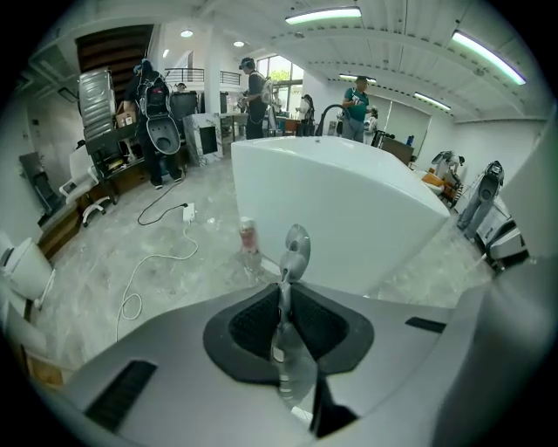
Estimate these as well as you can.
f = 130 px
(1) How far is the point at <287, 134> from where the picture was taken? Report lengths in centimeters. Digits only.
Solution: 378.1
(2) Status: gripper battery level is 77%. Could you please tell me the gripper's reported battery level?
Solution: The gripper's battery level is reported as 77%.
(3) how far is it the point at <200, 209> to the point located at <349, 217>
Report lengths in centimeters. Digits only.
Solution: 111.9
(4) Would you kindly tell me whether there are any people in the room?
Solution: Yes, several people are standing in the background.
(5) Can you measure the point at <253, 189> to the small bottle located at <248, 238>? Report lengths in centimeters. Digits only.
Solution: 27.7
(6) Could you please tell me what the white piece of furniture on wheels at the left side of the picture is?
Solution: It is a white office chair.
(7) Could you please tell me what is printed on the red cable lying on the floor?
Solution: The cable on the floor is white, not red.
